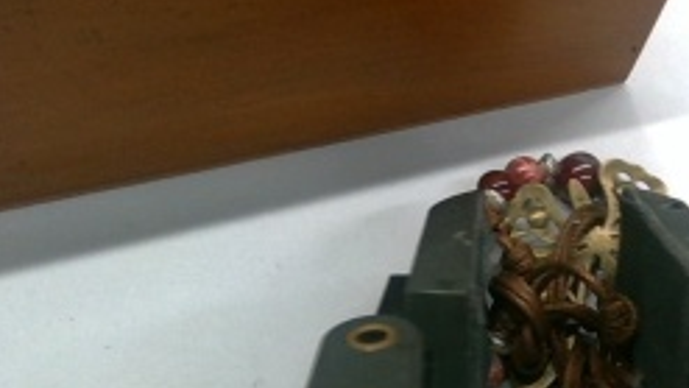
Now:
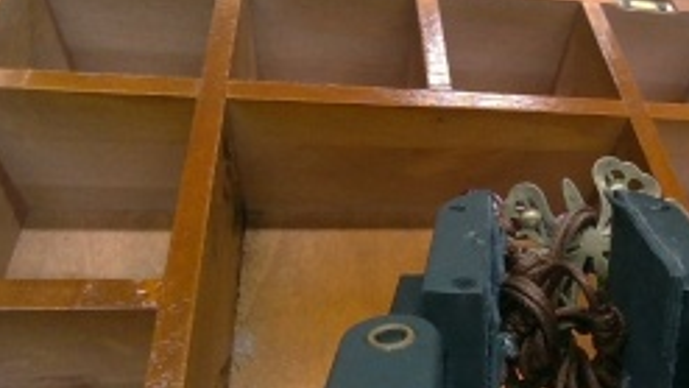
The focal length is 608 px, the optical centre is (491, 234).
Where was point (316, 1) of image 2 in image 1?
out of view
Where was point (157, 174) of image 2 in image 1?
out of view
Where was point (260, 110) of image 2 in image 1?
out of view
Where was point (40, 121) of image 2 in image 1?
out of view
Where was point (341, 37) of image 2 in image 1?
out of view
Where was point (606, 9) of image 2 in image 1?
out of view
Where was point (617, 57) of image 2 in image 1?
out of view
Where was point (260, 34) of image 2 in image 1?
out of view
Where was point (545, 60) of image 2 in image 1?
out of view
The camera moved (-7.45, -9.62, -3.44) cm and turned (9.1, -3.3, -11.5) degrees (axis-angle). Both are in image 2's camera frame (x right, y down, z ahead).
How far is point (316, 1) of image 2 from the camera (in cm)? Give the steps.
Same point in image 1: out of view, so can't triangulate
Depth ≈ 21.1 cm
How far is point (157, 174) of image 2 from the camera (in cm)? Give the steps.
Same point in image 1: out of view, so can't triangulate
Depth ≈ 18.1 cm
